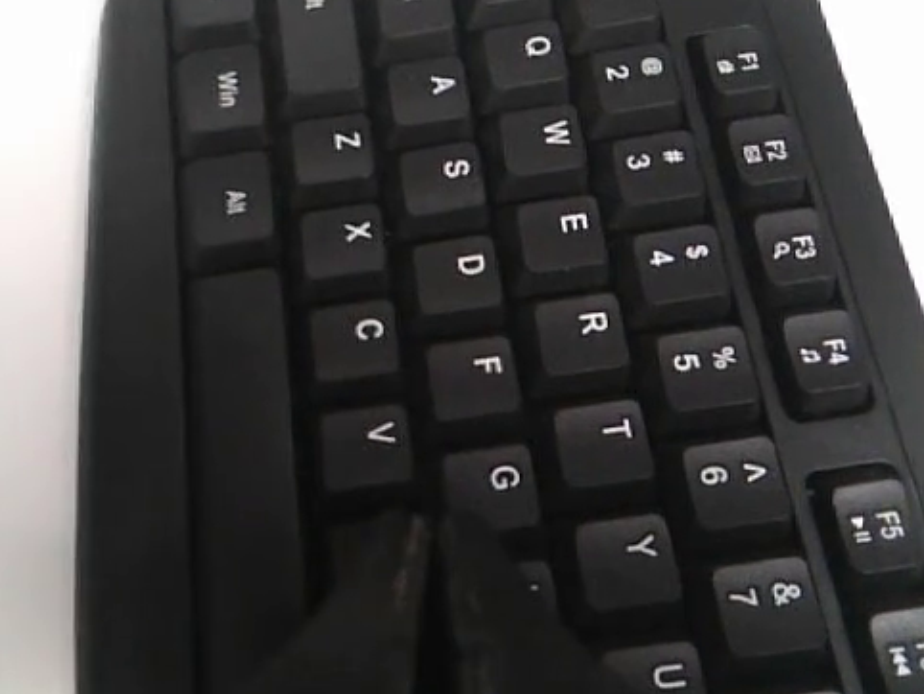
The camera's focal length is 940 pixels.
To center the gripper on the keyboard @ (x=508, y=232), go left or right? right
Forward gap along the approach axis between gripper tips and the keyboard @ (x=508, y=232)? 6.3 cm
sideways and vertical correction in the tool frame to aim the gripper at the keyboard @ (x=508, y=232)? 1.5 cm right, 3.8 cm up
